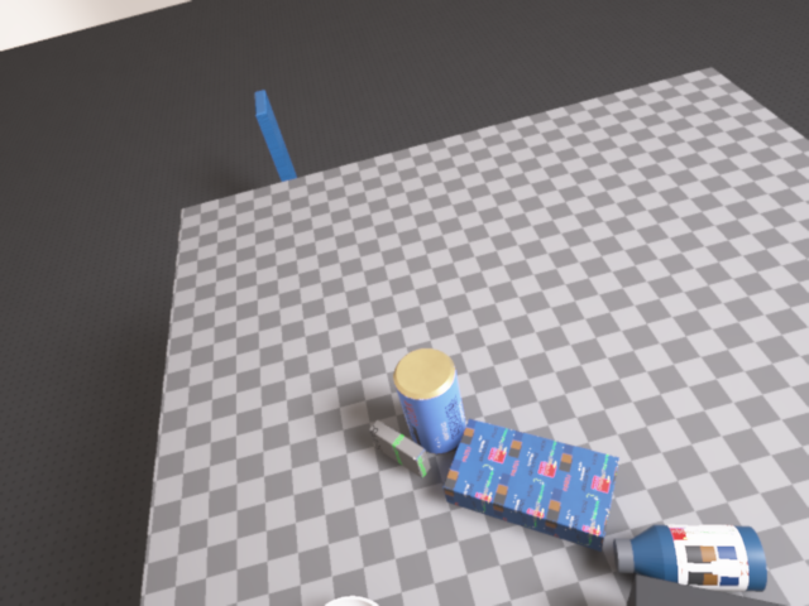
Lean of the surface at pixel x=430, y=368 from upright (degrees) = 90
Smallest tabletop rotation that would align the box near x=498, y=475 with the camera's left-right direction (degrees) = 23
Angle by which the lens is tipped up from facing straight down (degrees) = 44
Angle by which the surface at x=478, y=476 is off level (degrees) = 0
